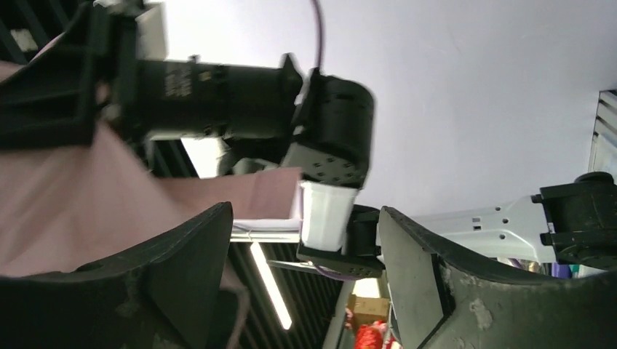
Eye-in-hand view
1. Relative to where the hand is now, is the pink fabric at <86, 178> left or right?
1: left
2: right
1
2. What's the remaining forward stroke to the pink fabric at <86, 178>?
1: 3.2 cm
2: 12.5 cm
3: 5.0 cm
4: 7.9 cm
1
